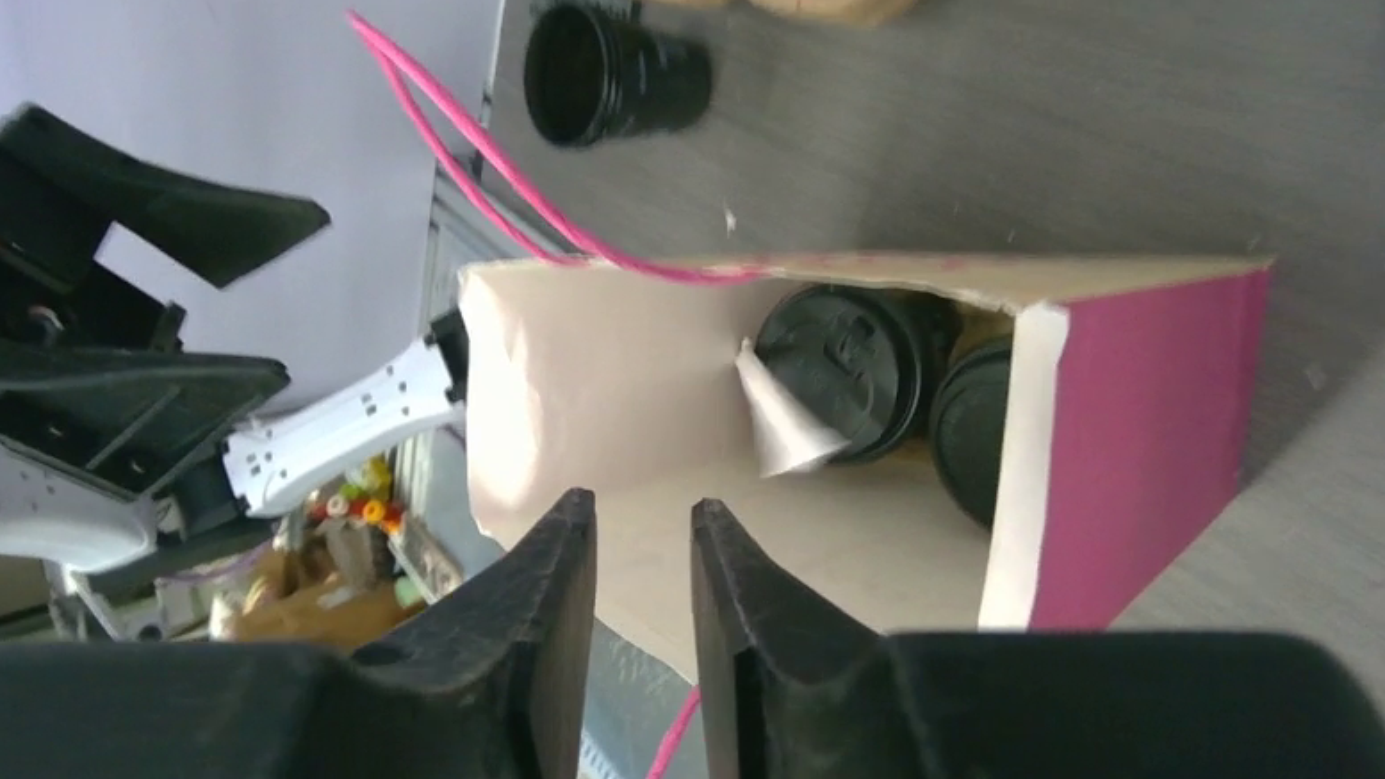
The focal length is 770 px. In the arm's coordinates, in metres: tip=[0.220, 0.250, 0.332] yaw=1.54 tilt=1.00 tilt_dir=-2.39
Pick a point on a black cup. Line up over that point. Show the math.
Black cup: at (617, 77)
Where the gripper would land: (1156, 337)
Gap right in the picture ≈ -0.276 m
Gap up in the picture ≈ 0.139 m
Picture right, in the arm's axes = (cos(yaw), sin(yaw)) = (cos(1.54), sin(1.54)) = (0.031, 1.000)
Picture up, in the arm's axes = (-sin(yaw), cos(yaw)) = (-1.000, 0.031)
Move = gap right × picture right + gap up × picture up = -0.276 × (0.031, 1.000) + 0.139 × (-1.000, 0.031) = (-0.148, -0.272) m
New position = tip + move = (0.220, 0.250) + (-0.148, -0.272) = (0.072, -0.022) m
Length of the move = √((-0.148)² + (-0.272)²) = 0.310 m
Lined up to begin with (within 0.02 m)? 0.310 ≥ 0.02, so no
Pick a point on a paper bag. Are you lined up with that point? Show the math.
Paper bag: at (606, 400)
Where the gripper would land: (1156, 337)
Gap right in the picture ≈ -0.158 m
Gap up in the picture ≈ -0.025 m
Picture right, in the arm's axes = (cos(yaw), sin(yaw)) = (cos(1.54), sin(1.54)) = (0.031, 1.000)
Picture up, in the arm's axes = (-sin(yaw), cos(yaw)) = (-1.000, 0.031)
Move = gap right × picture right + gap up × picture up = -0.158 × (0.031, 1.000) + (-0.025) × (-1.000, 0.031) = (0.020, -0.159) m
New position = tip + move = (0.220, 0.250) + (0.020, -0.159) = (0.240, 0.091) m
Length of the move = √(0.020² + (-0.159)²) = 0.160 m
Lined up (within 0.02 m)? 0.160 ≥ 0.02, so no
